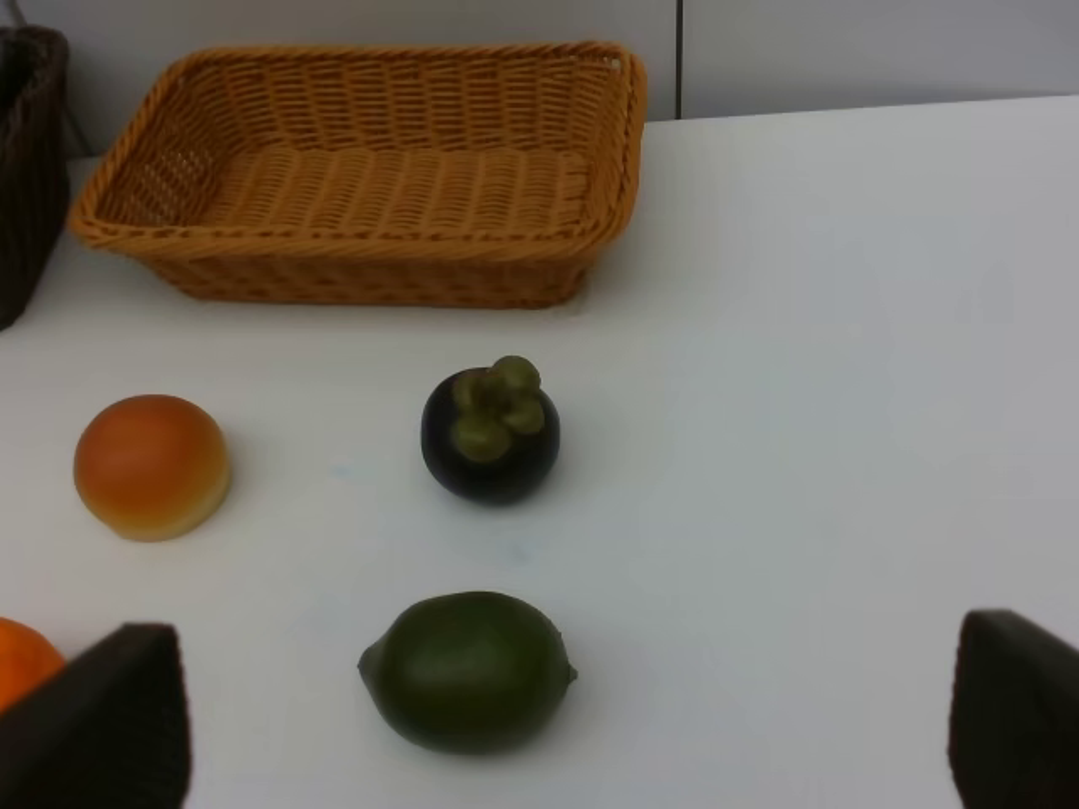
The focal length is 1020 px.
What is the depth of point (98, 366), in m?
0.556
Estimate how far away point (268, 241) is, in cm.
50.9
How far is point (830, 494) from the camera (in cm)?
46.2
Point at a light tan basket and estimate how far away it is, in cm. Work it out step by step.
Pixel: (363, 272)
Endpoints: (87, 183), (640, 173)
Size in pixels = √((640 - 87)² + (183 - 173)²) = 553 px
Physical size ≈ 29.6 cm
Depth = focal length × physical size / size in pixels = 1020 × 29.6 / 553 = 54.6 cm
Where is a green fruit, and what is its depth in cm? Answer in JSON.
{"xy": [467, 669], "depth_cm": 36.2}
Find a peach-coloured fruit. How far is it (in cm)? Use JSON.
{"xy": [152, 464], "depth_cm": 44.7}
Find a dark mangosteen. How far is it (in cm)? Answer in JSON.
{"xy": [491, 432], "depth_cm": 43.5}
